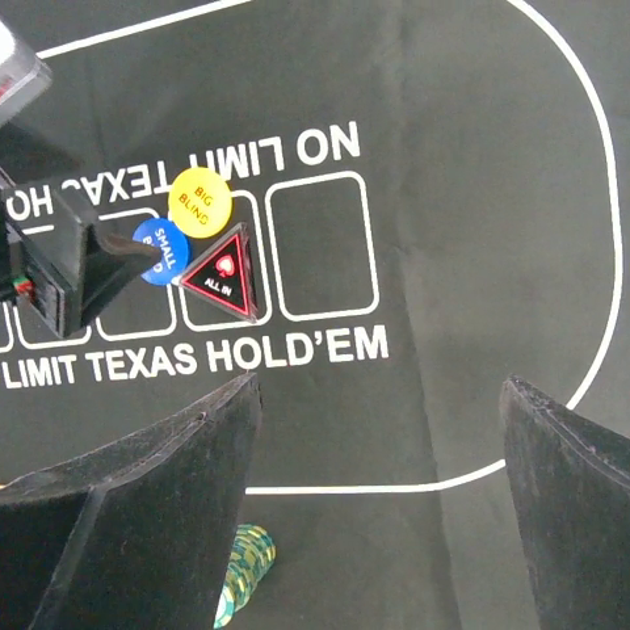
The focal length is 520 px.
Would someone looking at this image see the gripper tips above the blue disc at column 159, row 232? No.
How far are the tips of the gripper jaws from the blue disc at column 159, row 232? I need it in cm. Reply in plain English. Looks like 29.1 cm.
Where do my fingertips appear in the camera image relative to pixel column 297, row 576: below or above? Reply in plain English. In the camera image, the fingertips are above pixel column 297, row 576.
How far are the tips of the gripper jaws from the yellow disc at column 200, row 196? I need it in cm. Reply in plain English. Looks like 27.2 cm.
